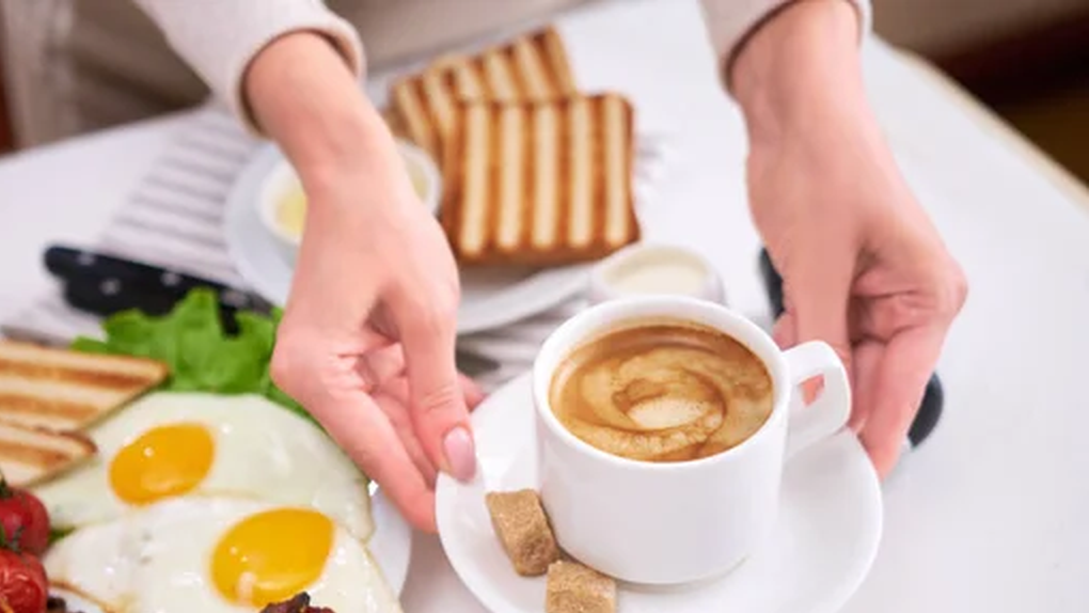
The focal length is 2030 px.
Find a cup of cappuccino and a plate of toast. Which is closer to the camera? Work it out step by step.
Cup of cappuccino: at (673, 434), depth ≈ 64.8 cm
Plate of toast: at (494, 178), depth ≈ 88.3 cm
Depths: 64.8 < 88.3
Closer: cup of cappuccino
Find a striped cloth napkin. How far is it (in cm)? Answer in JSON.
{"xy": [199, 244], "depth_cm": 87.8}
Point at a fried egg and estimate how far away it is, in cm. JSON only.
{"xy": [225, 569], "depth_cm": 69.4}
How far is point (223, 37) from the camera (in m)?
0.789
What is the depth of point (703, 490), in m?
0.628
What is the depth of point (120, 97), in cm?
101.0
